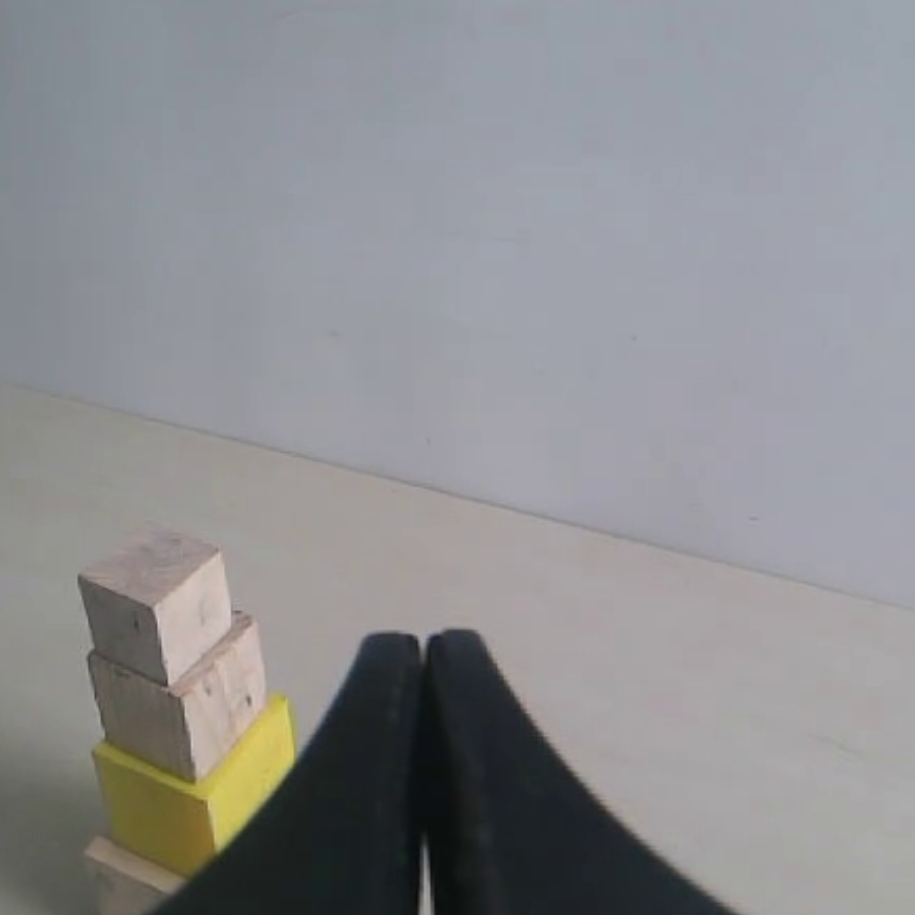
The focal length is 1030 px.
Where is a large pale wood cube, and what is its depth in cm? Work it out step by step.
Location: (154, 599)
Endpoints: (96, 650), (222, 560)
Apparent size = √((222 - 96)² + (650 - 560)²) = 155 px
Real size ≈ 5.9 cm
Distance = focal length · real size / apparent size = 1030 · 5.9 / 155 = 39.2 cm
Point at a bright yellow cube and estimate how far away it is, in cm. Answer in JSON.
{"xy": [168, 819], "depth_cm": 43.0}
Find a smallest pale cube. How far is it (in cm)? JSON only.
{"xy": [131, 882], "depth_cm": 45.4}
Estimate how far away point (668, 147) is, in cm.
62.5
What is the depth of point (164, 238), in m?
0.850
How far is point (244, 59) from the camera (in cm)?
73.2
